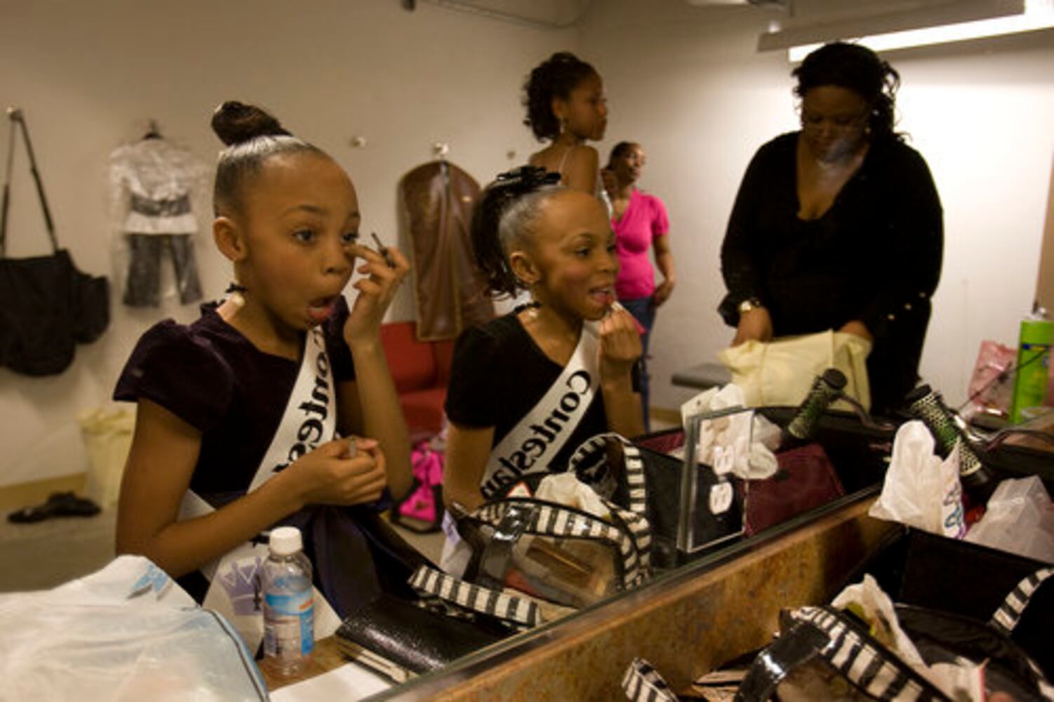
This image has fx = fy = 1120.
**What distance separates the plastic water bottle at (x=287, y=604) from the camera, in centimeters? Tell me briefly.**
The plastic water bottle at (x=287, y=604) appears at a camera distance of 146.9 centimeters.

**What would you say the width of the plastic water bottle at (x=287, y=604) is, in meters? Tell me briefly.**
The plastic water bottle at (x=287, y=604) has a width of 0.065 meters.

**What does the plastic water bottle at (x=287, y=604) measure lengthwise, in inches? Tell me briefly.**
At full length, the plastic water bottle at (x=287, y=604) measures close to 7.7 inches.

